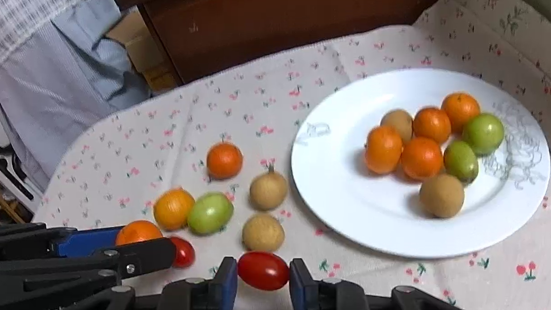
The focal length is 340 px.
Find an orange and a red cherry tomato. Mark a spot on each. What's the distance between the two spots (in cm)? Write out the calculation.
Orange: pixel (383, 148), depth ~ 21.9 cm
Red cherry tomato: pixel (264, 271), depth ~ 14.4 cm
Gap in the image plane ~ 10.3 cm
Depth gap = 21.9 - 14.4 = 7.5 cm
Total distance = sqrt(gap in the image plane**2 + depth gap**2) = sqrt(10.3**2 + 7.5**2) = 12.7 cm
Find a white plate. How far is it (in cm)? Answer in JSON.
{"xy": [378, 211], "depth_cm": 21.2}
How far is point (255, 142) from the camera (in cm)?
32.0
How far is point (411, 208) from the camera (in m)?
0.209
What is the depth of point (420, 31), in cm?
36.5
